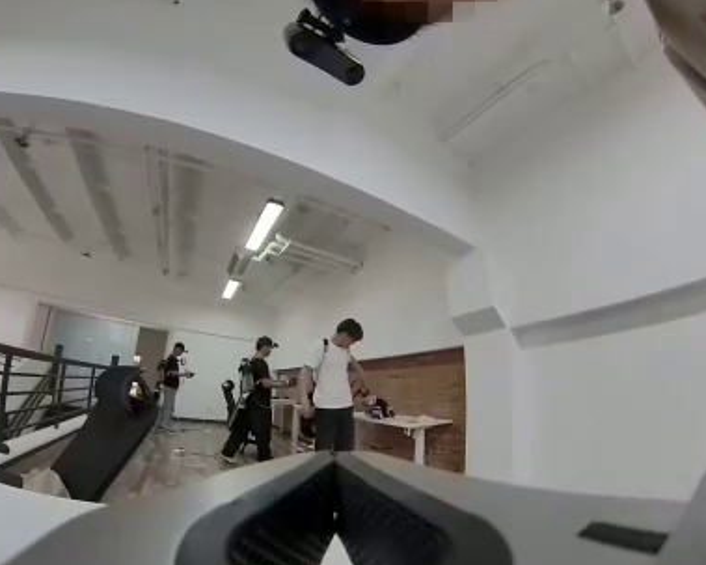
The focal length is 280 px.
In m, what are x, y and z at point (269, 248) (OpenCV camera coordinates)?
(-0.989, -0.415, 3.258)

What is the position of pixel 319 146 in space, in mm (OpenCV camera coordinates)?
(-164, -730, 1441)

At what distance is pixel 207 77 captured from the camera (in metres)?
1.195

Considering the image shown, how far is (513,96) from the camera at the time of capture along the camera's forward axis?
1820mm

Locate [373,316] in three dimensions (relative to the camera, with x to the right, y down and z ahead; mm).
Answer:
(240, 381, 3219)

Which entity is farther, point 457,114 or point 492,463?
point 457,114

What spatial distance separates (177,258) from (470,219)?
182.42 inches

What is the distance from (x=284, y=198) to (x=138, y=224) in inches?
105.16

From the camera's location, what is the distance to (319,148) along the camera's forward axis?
1.436m

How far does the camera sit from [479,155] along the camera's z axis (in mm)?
2349

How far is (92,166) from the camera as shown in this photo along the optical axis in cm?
254.0

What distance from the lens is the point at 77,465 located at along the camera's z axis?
1.605ft

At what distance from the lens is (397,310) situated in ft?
9.621

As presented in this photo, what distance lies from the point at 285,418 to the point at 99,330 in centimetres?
403.0

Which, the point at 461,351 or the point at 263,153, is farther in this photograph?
the point at 461,351

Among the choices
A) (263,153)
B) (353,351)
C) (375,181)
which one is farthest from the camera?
(353,351)

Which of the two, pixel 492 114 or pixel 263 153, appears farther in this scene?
pixel 492 114

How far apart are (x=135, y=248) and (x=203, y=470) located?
4298mm

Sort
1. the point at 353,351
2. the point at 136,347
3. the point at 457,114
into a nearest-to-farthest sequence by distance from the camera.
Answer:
the point at 457,114 → the point at 353,351 → the point at 136,347

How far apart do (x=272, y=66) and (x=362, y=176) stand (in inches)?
35.32

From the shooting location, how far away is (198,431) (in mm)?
3643

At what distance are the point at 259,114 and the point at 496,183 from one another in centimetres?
182.1

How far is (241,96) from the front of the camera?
1.269m
